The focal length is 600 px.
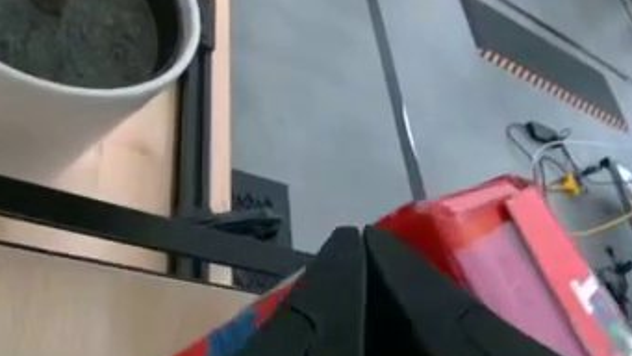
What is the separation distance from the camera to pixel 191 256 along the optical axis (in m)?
0.179

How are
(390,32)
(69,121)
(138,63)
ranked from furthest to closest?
(390,32), (138,63), (69,121)

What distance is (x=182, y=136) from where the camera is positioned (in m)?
0.415

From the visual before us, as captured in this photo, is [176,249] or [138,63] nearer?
[176,249]

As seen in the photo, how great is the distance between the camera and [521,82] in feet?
10.111

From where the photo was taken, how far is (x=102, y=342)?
0.180m

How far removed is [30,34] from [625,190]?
3.043 meters

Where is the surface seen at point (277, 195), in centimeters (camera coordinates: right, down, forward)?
(-5.5, 2.4, 84.3)

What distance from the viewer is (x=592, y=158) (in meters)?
3.137

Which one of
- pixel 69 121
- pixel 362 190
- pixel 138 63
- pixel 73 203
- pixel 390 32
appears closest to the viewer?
pixel 73 203

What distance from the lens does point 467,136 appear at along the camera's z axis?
97.20 inches

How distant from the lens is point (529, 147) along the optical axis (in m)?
2.768

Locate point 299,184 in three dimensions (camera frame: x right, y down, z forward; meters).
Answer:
(-0.049, 0.017, 1.723)

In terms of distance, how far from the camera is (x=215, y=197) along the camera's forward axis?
0.408 metres

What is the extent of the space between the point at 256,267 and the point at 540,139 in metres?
2.889

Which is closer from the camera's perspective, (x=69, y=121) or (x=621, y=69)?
(x=69, y=121)

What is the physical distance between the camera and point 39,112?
23.2 centimetres

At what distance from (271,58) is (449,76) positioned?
1.010 m

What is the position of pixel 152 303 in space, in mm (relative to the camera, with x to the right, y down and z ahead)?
(-53, 41, 197)

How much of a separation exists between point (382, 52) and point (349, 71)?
283mm

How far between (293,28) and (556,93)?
1.841m

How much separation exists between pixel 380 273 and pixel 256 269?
0.362 feet

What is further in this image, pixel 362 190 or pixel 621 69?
pixel 621 69
